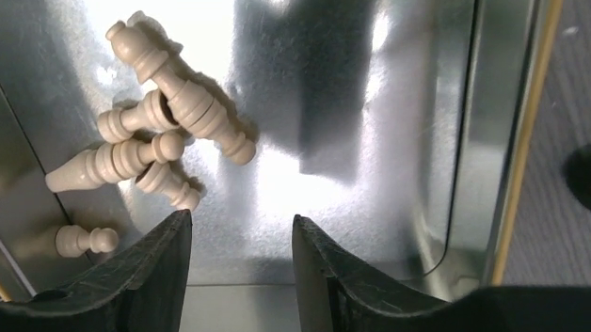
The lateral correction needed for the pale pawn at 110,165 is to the left.
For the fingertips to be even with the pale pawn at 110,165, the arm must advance 2.6 cm.
